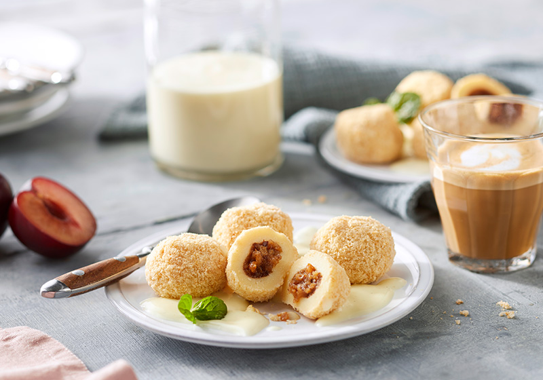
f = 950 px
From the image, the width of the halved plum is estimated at 4.9 cm.
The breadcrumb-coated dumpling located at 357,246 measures 5.0 cm across.
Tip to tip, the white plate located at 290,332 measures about 18.1 cm.
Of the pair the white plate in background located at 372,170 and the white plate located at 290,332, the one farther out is the white plate in background.
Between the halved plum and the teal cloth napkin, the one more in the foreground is the halved plum.
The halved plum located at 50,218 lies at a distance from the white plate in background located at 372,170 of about 26.5 cm.
